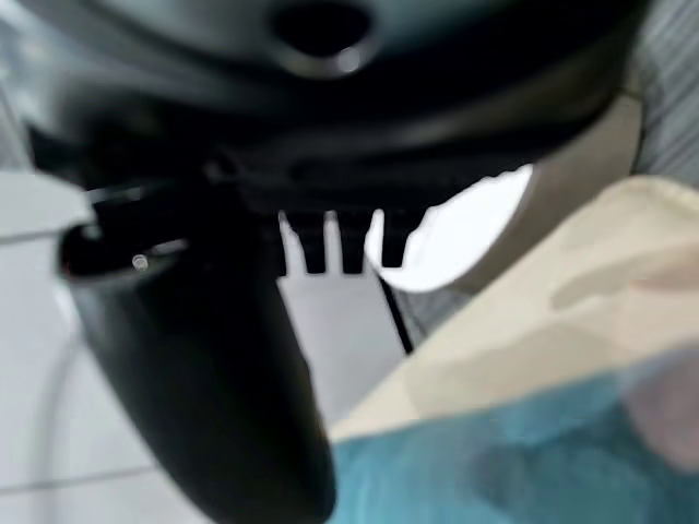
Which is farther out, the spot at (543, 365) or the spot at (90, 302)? the spot at (543, 365)
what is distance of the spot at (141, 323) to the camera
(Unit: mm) 62 mm
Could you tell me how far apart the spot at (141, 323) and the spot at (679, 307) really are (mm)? 278 mm
